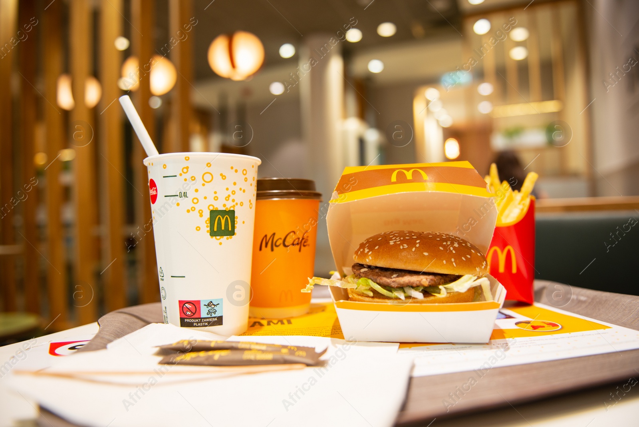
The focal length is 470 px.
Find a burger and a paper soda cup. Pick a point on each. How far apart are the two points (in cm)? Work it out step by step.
Burger: at (415, 269), depth ≈ 36.5 cm
Paper soda cup: at (204, 237), depth ≈ 33.3 cm
Difference across the image ≈ 15.7 cm
Depth difference = 36.5 - 33.3 = 3.2 cm
Total distance = √(difference across the image² + depth difference²) = √(15.7² + 3.2²) = 16.0 cm
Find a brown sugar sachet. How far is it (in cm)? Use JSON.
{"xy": [243, 358], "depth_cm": 27.4}
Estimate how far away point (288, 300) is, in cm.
40.0
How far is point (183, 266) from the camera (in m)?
0.333
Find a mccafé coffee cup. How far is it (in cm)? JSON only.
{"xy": [284, 246], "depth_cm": 39.2}
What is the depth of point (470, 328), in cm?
31.6
